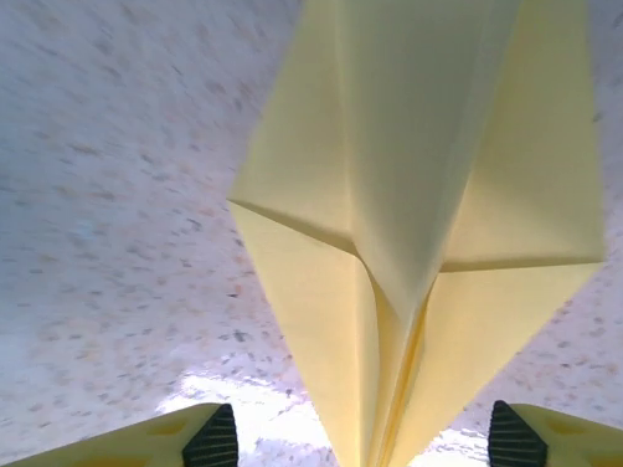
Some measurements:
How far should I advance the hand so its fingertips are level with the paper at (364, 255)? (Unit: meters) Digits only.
0.084
